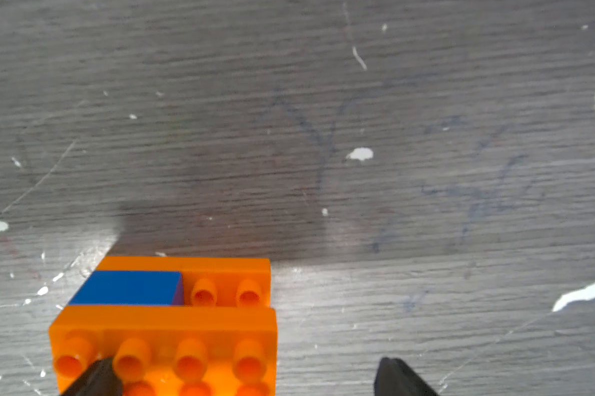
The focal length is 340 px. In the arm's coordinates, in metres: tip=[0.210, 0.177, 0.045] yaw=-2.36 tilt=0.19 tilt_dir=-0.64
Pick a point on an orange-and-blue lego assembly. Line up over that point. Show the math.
Orange-and-blue lego assembly: at (190, 348)
Spot straight below the gripper: (261, 373)
Gap right in the image ~ -0.018 m
Gap up in the image ~ 0.014 m
Image right, in the arm's axes = (cos(yaw), sin(yaw)) = (cos(-2.36), sin(-2.36)) = (-0.710, -0.704)
Image up, in the arm's axes = (-sin(yaw), cos(yaw)) = (0.704, -0.710)
Move = gap right * image right + gap up * image up = -0.018 * (-0.710, -0.704) + 0.014 * (0.704, -0.710) = (0.023, 0.003) m
New position = tip + move = (0.210, 0.177) + (0.023, 0.003) = (0.233, 0.180) m
Distance to move = sqrt(0.023**2 + 0.003**2) = 0.023 m
Lined up already (within 0.02 m)? 0.023 >= 0.02, so no
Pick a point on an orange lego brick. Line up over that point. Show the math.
Orange lego brick: at (220, 281)
Spot straight below the gripper: (261, 373)
Gap right in the image ~ -0.014 m
Gap up in the image ~ 0.016 m
Image right, in the arm's axes = (cos(yaw), sin(yaw)) = (cos(-2.36), sin(-2.36)) = (-0.710, -0.704)
Image up, in the arm's axes = (-sin(yaw), cos(yaw)) = (0.704, -0.710)
Move = gap right * image right + gap up * image up = -0.014 * (-0.710, -0.704) + 0.016 * (0.704, -0.710) = (0.021, -0.002) m
New position = tip + move = (0.210, 0.177) + (0.021, -0.002) = (0.231, 0.175) m
Distance to move = sqrt(0.021**2 + (-0.002)**2) = 0.021 m
Lined up already (within 0.02 m)? 0.021 >= 0.02, so no
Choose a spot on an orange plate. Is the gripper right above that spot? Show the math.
Orange plate: at (90, 331)
Spot straight below the gripper: (261, 373)
Gap right in the image ~ -0.044 m
Gap up in the image ~ 0.017 m
Image right, in the arm's axes = (cos(yaw), sin(yaw)) = (cos(-2.36), sin(-2.36)) = (-0.710, -0.704)
Image up, in the arm's axes = (-sin(yaw), cos(yaw)) = (0.704, -0.710)
Move = gap right * image right + gap up * image up = -0.044 * (-0.710, -0.704) + 0.017 * (0.704, -0.710) = (0.043, 0.019) m
New position = tip + move = (0.210, 0.177) + (0.043, 0.019) = (0.253, 0.196) m
Distance to move = sqrt(0.043**2 + 0.019**2) = 0.047 m
Lined up (within 0.02 m)? 0.047 >= 0.02, so no
